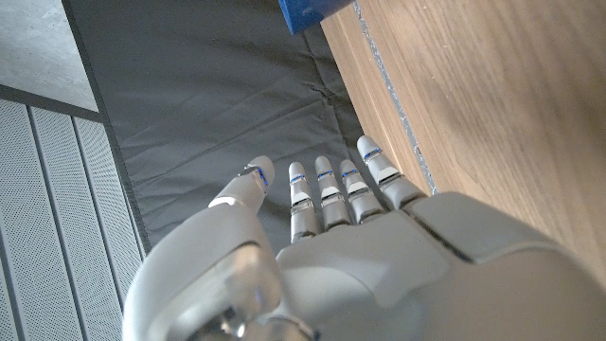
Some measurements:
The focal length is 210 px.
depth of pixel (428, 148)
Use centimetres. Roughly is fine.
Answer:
~25 cm
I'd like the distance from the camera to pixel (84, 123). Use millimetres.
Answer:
~1369 mm
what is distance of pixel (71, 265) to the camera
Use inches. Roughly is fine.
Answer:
~42 in
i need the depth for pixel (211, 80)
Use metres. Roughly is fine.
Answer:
~0.67 m
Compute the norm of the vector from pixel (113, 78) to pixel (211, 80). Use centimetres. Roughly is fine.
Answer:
~39 cm
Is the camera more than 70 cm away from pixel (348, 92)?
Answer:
no
